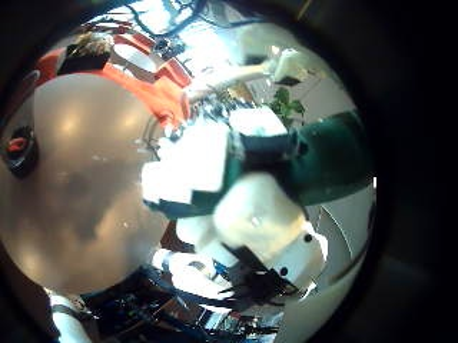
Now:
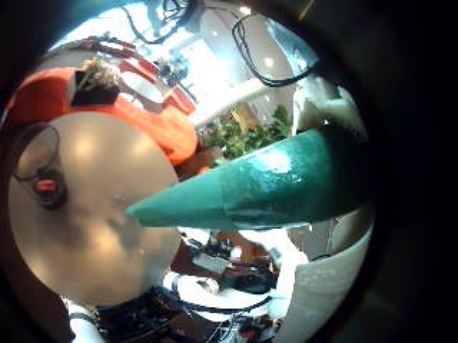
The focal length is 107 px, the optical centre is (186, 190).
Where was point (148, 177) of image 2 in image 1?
[133, 140]
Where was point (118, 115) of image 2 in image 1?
[105, 77]
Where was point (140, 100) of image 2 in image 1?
[132, 70]
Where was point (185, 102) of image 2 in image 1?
[180, 75]
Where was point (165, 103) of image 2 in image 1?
[158, 74]
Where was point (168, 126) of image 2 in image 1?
[159, 94]
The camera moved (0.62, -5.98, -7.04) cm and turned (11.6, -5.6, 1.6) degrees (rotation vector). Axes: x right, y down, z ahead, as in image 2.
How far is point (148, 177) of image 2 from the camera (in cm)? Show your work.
In image 1: (133, 140)
Lens distortion: too large to triangulate
Depth ≈ 55.5 cm
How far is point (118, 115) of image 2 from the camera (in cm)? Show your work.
In image 1: (105, 77)
Lens distortion: too large to triangulate
Depth ≈ 63.5 cm
